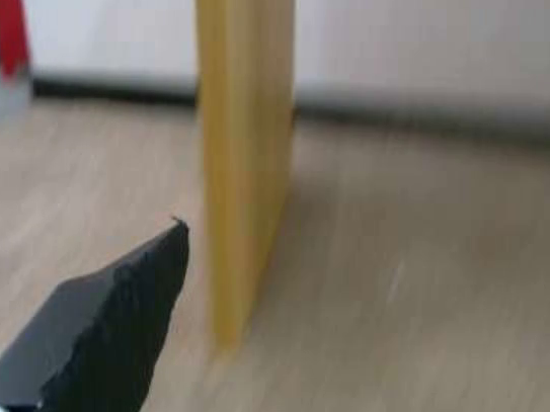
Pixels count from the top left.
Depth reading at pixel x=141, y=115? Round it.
Estimated at 111 cm.
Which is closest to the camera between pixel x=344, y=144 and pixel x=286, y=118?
Pixel x=286, y=118 is closer.
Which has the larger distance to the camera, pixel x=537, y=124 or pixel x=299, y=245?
That would be pixel x=537, y=124.
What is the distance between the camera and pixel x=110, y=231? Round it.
About 69 cm from the camera.
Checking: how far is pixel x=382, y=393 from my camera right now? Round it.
The depth is 43 cm.
